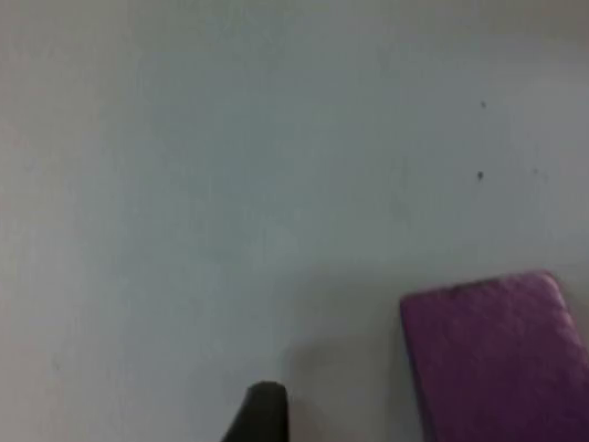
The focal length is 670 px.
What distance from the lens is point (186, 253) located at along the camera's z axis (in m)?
0.130

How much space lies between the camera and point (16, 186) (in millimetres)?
127

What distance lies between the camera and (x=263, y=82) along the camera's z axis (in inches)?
4.94

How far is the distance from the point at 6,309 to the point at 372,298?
71mm

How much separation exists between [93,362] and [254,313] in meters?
0.033

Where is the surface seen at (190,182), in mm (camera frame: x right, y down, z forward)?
(-20, -7, 128)

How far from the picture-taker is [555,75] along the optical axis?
0.126 meters

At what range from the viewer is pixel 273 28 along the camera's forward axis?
0.407 feet

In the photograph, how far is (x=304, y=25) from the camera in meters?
0.124

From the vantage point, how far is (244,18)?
0.124 m

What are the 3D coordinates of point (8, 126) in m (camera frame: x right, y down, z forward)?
(-0.053, -0.017, 0.126)

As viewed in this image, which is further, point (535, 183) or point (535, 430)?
point (535, 183)

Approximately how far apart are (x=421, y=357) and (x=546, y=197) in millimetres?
40

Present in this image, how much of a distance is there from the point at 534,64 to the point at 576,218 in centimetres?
3.0

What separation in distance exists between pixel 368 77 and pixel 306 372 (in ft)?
0.192

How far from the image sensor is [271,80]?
0.411 ft

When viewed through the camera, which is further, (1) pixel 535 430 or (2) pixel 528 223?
(2) pixel 528 223

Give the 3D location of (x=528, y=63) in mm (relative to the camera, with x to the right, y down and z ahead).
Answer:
(43, -29, 126)

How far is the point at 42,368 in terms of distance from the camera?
132mm

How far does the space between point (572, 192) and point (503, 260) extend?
0.018m
